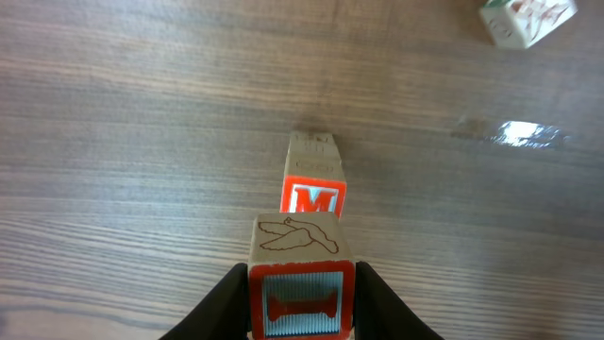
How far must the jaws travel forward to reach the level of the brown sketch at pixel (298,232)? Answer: 0.7 cm
